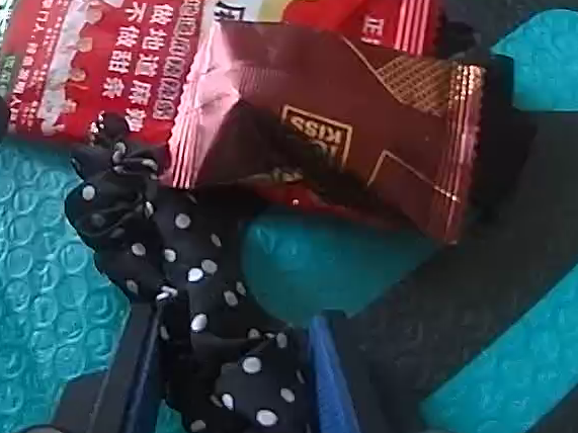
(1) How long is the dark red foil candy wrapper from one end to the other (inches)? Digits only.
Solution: 2.7
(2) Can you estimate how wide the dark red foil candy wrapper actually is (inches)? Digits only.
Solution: 1.6
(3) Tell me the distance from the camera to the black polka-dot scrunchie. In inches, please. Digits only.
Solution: 4.6
